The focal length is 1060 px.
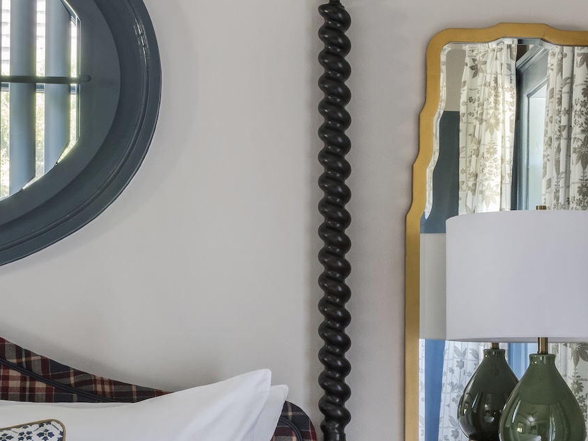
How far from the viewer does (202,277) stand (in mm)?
2538

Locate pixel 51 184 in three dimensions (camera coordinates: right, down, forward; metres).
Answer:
(-0.57, -0.08, 2.50)

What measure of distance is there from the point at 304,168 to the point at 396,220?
26cm

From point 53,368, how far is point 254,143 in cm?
71

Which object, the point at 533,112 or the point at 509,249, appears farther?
the point at 533,112

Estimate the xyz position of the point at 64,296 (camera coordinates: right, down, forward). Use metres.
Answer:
(-0.54, 0.18, 2.51)

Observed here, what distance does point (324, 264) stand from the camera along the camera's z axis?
2.48 metres

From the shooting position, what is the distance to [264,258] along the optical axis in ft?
8.37

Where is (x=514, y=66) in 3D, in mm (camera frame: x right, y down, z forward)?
(542, -378, 2613)

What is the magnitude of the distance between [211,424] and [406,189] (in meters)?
0.79

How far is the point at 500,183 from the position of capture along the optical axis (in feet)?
8.44

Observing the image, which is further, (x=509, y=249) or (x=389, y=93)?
(x=389, y=93)

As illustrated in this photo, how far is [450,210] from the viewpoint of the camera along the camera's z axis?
2576 mm

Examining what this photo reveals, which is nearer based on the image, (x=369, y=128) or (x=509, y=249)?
(x=509, y=249)

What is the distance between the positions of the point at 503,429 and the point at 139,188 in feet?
3.31

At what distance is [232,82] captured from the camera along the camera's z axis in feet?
8.46

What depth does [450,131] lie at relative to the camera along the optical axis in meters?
2.60

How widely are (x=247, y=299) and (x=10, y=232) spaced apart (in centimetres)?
58

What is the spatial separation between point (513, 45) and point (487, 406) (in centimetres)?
88

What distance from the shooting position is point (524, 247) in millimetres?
2181

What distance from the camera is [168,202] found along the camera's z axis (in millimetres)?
2546
